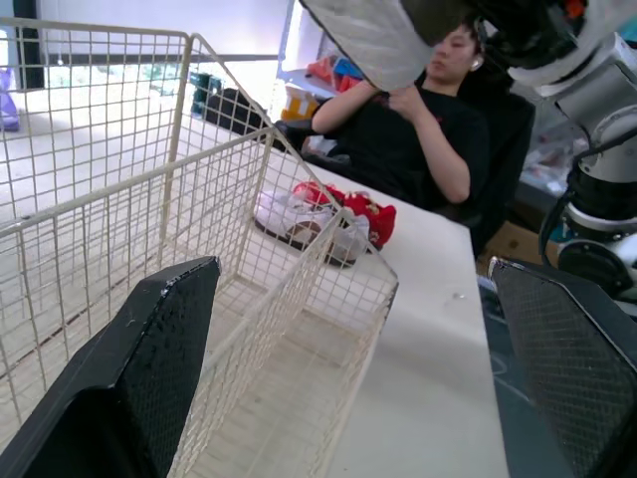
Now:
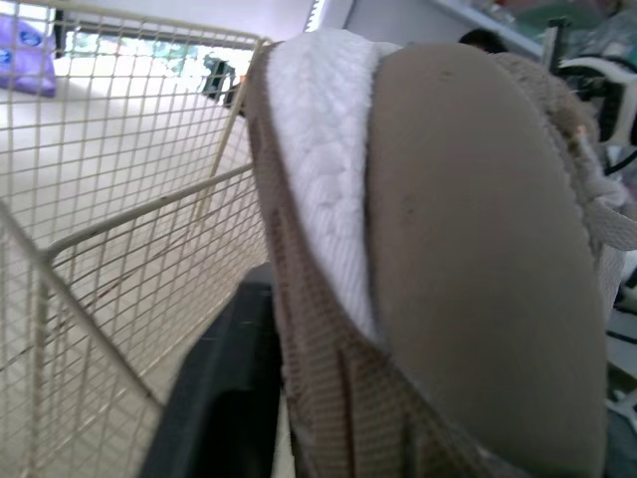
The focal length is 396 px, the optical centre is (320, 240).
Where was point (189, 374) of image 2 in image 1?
on the gripper
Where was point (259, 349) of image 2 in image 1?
on the gripper
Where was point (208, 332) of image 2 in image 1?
on the gripper
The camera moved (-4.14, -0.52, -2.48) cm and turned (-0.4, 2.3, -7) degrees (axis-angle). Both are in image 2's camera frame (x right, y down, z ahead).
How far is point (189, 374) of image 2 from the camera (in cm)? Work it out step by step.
Match in image 1: it moves with the camera, so can't triangulate
Depth ~ 6.1 cm
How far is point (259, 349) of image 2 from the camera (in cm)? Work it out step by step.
Match in image 1: it moves with the camera, so can't triangulate
Depth ~ 6.2 cm
